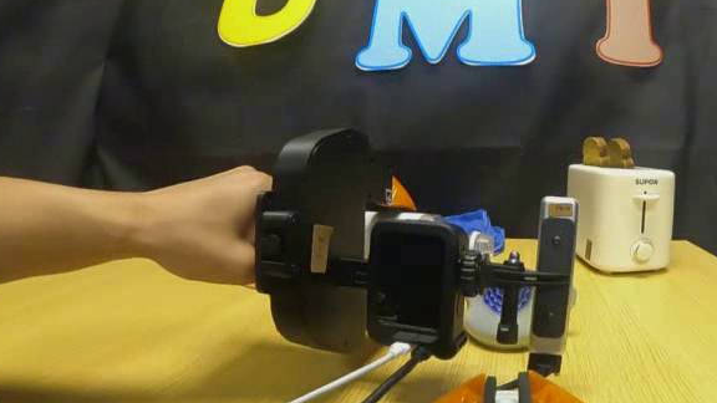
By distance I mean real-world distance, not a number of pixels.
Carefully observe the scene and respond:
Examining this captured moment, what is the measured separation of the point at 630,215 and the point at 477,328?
0.303m

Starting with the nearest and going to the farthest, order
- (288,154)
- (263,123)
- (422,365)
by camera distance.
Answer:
(288,154), (422,365), (263,123)

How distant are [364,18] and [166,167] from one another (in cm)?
59.4

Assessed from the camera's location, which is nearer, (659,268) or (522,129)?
(659,268)

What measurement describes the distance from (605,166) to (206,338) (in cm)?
59.7

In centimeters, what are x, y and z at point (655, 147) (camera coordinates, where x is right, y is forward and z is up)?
(56.9, 61.3, 12.8)

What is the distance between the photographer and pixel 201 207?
215 mm

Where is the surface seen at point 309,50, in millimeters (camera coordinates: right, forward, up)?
(-125, 790, 352)

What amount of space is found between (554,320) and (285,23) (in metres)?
0.832

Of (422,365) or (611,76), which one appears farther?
(611,76)

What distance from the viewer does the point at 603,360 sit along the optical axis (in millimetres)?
256

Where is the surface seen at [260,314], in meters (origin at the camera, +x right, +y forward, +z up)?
(-0.117, 0.423, -0.137)

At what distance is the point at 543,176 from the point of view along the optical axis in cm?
69.0

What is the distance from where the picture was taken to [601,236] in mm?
470

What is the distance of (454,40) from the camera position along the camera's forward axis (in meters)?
0.700

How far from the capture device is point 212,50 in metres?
0.858

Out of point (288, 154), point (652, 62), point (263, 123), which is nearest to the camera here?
point (288, 154)

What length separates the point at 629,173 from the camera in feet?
1.430

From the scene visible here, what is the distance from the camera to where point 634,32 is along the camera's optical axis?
0.592 m

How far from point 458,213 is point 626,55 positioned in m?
0.503

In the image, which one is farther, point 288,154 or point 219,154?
point 219,154

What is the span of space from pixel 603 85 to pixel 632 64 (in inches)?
3.53

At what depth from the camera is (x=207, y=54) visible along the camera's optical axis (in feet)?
2.827
